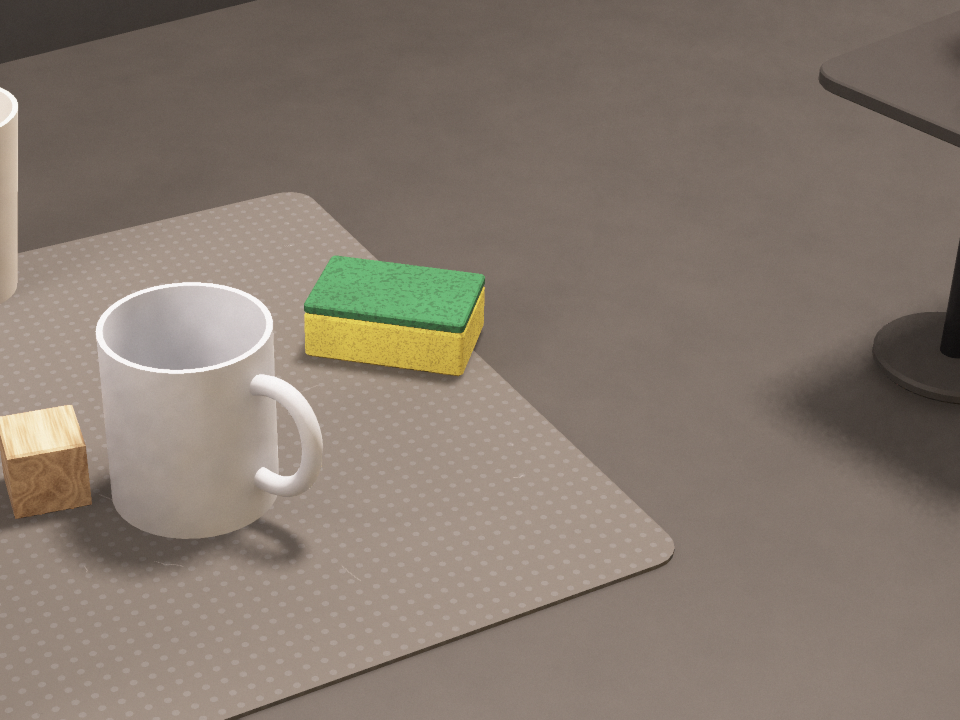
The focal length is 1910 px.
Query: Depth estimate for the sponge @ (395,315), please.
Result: 40.9 inches from the camera.
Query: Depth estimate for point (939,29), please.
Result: 40.4 inches from the camera.
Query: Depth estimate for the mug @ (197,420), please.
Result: 35.0 inches from the camera.
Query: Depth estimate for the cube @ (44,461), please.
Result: 36.2 inches from the camera.
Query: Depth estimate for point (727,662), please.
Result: 33.9 inches from the camera.
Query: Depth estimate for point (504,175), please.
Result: 49.8 inches from the camera.
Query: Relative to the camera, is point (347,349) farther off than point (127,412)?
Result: yes
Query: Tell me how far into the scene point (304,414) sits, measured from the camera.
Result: Around 34.9 inches.
